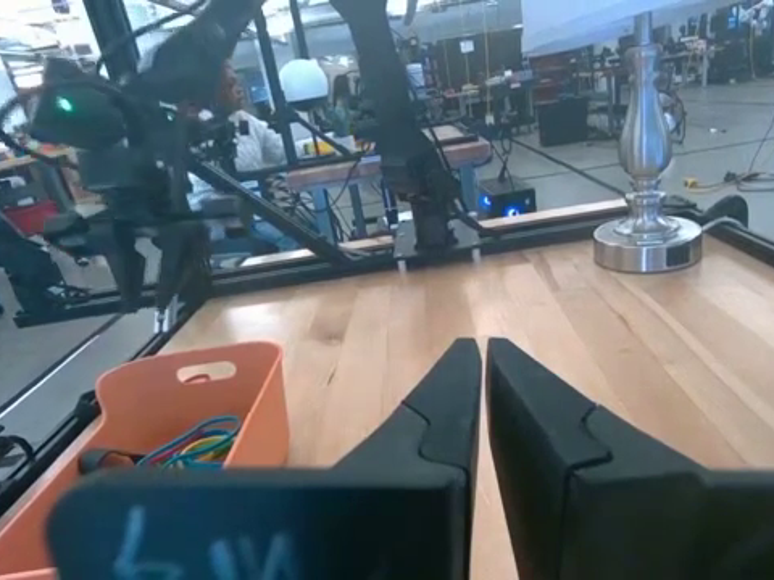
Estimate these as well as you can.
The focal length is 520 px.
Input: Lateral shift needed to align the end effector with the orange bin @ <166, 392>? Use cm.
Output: 21.6 cm left.
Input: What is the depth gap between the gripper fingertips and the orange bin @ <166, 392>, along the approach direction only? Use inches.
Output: Approx. 10.1 in.
